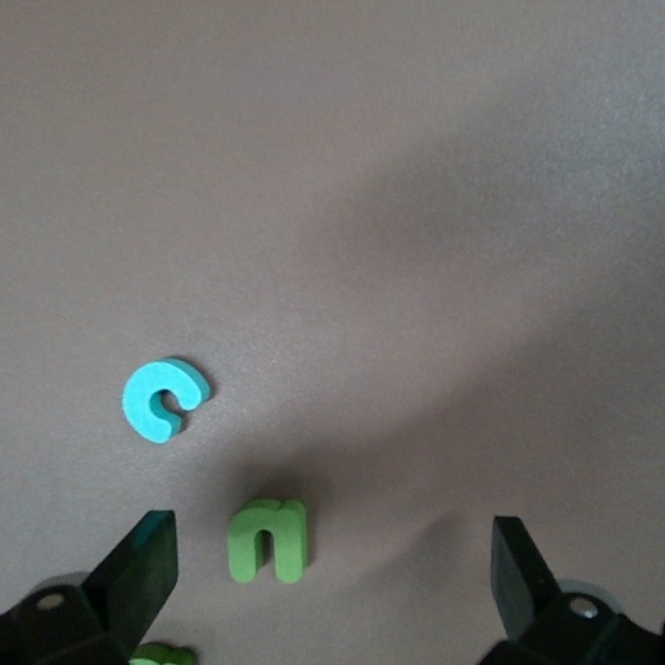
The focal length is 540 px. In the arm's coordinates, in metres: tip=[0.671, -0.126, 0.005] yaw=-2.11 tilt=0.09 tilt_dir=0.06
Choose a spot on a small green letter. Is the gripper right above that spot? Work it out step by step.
Small green letter: pixel (263, 516)
Going straight down, the gripper lands at: (337, 532)
Error right in the picture ~ -0.022 m
Error up in the picture ~ 0.008 m
Picture right, in the arm's axes = (cos(yaw), sin(yaw)) = (cos(-2.11), sin(-2.11)) = (-0.513, -0.858)
Picture up, in the arm's axes = (-sin(yaw), cos(yaw)) = (0.858, -0.513)
Move = error right * picture right + error up * picture up = -0.022 * (-0.513, -0.858) + 0.008 * (0.858, -0.513) = (0.018, 0.015) m
New position = tip + move = (0.671, -0.126) + (0.018, 0.015) = (0.689, -0.111) m
Length of the move = sqrt(0.018**2 + 0.015**2) = 0.023 m
Lined up (within 0.02 m)? 0.023 >= 0.02, so no
